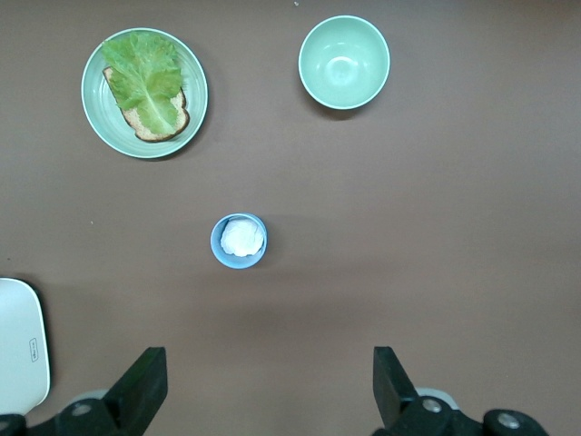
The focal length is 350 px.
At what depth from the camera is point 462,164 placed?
58.6cm

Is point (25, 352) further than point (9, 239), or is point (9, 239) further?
point (9, 239)

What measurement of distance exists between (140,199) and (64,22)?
1.012 ft

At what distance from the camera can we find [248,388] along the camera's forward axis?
62.9 centimetres

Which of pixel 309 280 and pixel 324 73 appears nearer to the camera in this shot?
pixel 324 73

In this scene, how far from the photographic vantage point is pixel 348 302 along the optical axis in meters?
0.611

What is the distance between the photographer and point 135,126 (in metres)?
0.562

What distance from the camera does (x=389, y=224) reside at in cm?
59.7

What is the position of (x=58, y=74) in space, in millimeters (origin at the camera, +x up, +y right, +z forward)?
(244, -387, 574)

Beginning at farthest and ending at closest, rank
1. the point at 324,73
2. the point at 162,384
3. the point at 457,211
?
the point at 457,211 → the point at 324,73 → the point at 162,384

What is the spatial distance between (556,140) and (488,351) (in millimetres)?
380

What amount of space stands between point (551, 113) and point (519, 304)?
0.328 metres

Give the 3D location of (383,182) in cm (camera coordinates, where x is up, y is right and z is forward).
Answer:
(6.7, 15.1, 59.0)

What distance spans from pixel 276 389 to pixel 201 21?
0.639m

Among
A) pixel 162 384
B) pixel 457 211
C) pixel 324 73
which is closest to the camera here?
pixel 162 384

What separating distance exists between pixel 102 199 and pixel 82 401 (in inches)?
22.12

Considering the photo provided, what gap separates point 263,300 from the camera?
0.613 metres

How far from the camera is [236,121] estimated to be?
58.1 centimetres

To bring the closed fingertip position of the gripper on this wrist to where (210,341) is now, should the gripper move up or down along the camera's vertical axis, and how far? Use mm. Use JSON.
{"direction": "down", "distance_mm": 149}

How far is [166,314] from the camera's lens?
616 mm

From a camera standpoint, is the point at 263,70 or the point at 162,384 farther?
the point at 263,70

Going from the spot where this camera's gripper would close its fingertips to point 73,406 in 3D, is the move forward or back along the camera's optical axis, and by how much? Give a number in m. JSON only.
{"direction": "back", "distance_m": 0.060}

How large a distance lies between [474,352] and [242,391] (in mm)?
418

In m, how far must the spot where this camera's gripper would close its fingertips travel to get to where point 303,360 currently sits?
0.494

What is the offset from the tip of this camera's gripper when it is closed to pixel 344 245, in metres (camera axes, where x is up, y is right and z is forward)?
(0.022, 0.098, 0.438)

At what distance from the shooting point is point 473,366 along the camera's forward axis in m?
0.622

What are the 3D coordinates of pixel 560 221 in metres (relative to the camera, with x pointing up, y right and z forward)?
(0.001, 0.456, 0.595)
